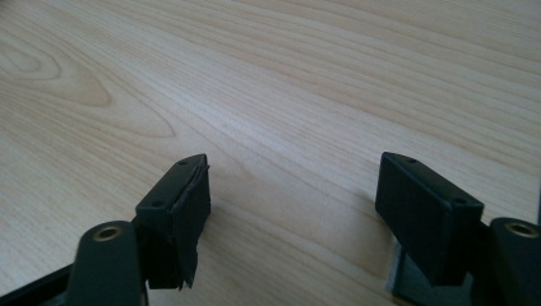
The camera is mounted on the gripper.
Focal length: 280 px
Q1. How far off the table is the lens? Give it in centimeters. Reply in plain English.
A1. The camera is at 11.6 centimetres.

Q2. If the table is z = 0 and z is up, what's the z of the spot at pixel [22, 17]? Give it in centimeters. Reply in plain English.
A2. Its height is 0.0 centimetres.

